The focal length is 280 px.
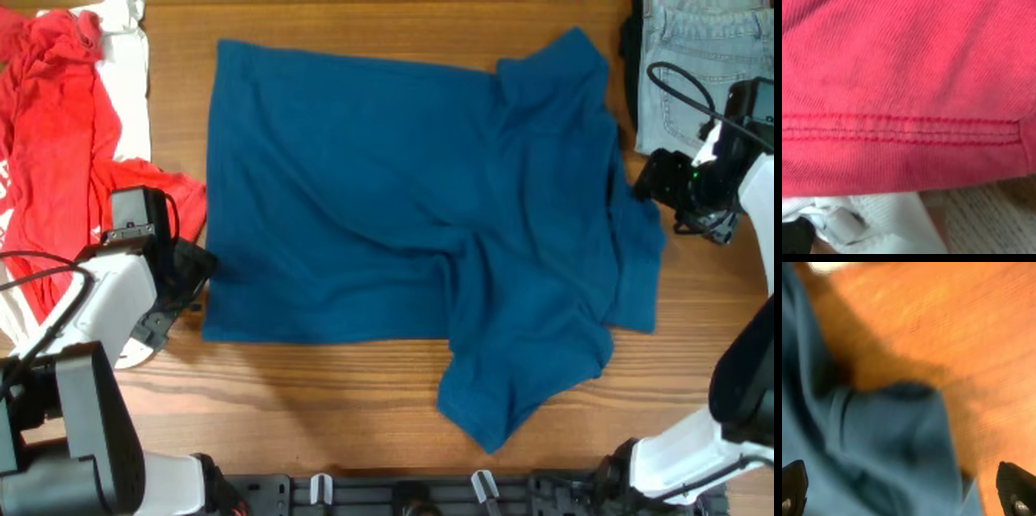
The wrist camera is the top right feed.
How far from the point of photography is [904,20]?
0.238 ft

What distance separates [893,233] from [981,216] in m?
0.032

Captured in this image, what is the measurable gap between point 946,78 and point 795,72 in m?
0.043

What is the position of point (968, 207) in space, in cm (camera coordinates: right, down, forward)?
(2.2, 2.9, 9.7)

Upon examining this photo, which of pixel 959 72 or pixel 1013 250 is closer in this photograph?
pixel 959 72

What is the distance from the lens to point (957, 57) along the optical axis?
0.074 meters

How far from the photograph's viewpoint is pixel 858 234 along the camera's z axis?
94 mm

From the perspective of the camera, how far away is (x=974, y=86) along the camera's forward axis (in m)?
0.075

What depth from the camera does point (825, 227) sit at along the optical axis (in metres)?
0.096

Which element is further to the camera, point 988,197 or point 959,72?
point 988,197

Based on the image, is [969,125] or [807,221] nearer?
[969,125]

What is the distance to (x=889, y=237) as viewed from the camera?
91 mm

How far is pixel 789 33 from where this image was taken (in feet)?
0.257

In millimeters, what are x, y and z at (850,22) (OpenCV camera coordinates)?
(-15, -27, 75)

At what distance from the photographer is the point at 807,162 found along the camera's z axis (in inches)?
3.38

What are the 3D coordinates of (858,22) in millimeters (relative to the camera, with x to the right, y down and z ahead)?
(-13, -27, 74)

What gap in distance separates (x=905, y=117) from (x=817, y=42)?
0.031 meters

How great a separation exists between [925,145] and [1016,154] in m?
0.027

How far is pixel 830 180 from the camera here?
0.274 feet
